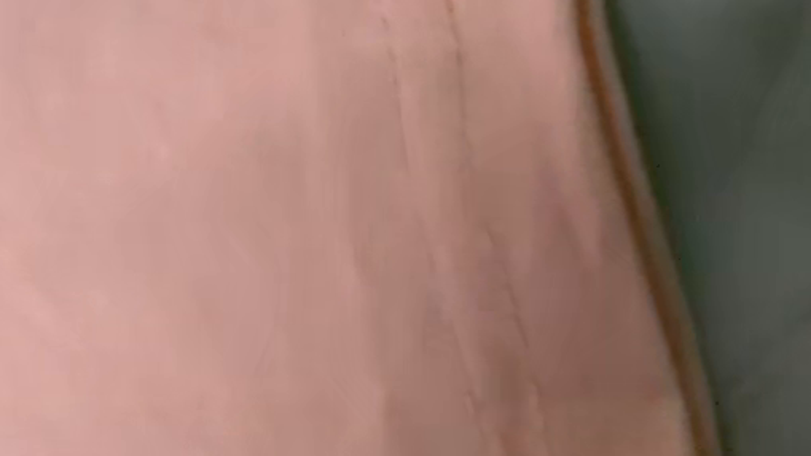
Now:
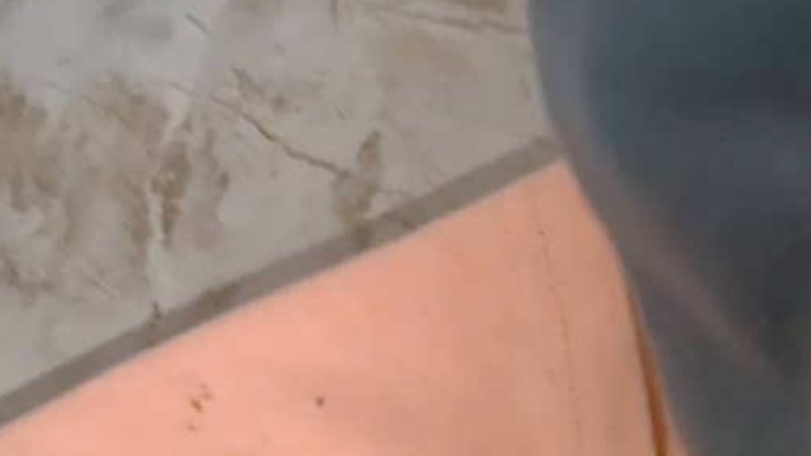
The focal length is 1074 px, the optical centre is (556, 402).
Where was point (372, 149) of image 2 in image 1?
out of view
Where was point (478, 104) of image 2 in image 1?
out of view
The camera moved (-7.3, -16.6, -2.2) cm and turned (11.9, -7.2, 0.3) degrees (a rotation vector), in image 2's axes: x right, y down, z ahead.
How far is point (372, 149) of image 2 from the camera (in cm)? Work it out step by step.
Same point in image 1: out of view, so can't triangulate
Estimated depth ≈ 22.2 cm
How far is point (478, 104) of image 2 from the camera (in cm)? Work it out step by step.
Same point in image 1: out of view, so can't triangulate
Estimated depth ≈ 21.5 cm
